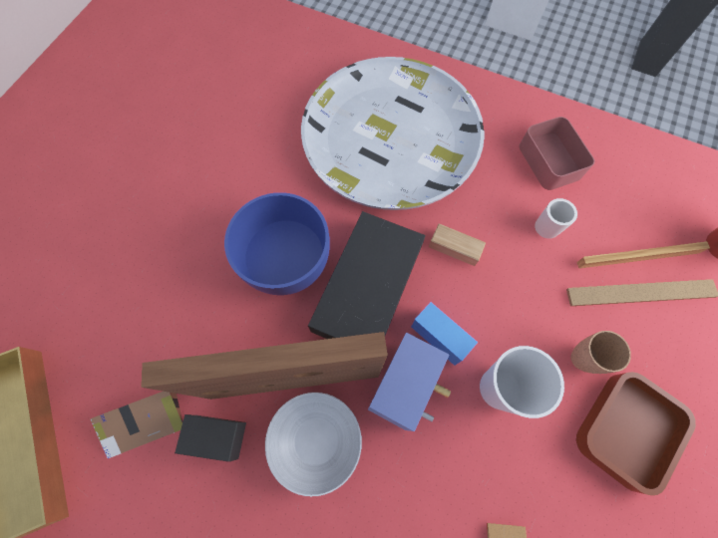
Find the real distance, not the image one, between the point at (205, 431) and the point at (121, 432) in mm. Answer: approx. 115 mm
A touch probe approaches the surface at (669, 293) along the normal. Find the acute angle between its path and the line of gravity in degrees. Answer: approx. 1 degree
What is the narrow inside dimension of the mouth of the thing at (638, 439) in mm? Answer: approx. 82 mm
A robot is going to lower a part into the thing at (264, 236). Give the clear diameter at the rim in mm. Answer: approx. 122 mm
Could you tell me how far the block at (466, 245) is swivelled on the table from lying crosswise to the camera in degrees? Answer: approx. 25 degrees
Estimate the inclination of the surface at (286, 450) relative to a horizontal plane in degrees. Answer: approx. 34 degrees
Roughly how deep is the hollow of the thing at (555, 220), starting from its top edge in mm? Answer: approx. 40 mm
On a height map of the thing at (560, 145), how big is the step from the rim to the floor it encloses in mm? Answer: approx. 35 mm
